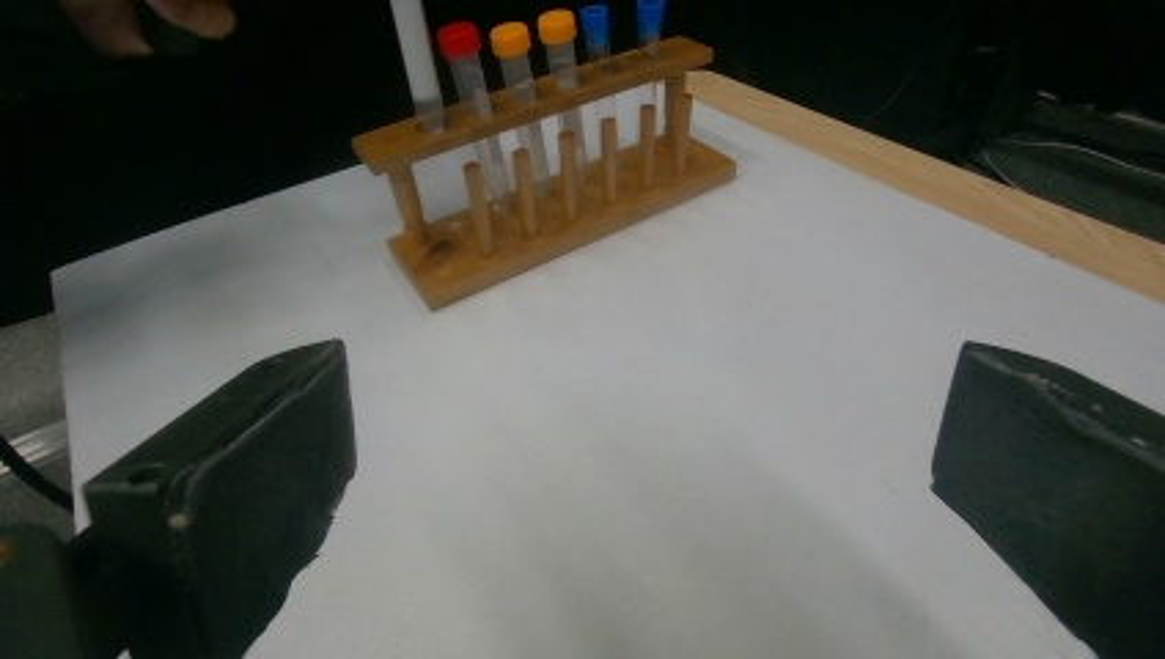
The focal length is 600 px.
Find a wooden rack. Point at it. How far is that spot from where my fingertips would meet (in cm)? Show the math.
Where the fingertips would meet: pixel (628, 363), depth ≈ 11.2 cm
Wooden rack: pixel (460, 253), depth ≈ 36.5 cm
Ahead = object depth - fingertip depth = 36.5 - 11.2 = 25.3 cm
Right of the fingertips ≈ -8.3 cm
Down from the fingertips ≈ -5.2 cm
Straight-line distance = sqrt(ahead^2 + right^2 + down^2) = sqrt(25.3^2 + (-8.3)^2 + (-5.2)^2) = 27.1 cm
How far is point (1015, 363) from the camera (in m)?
0.073
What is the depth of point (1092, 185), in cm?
148.0
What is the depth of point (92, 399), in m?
0.314
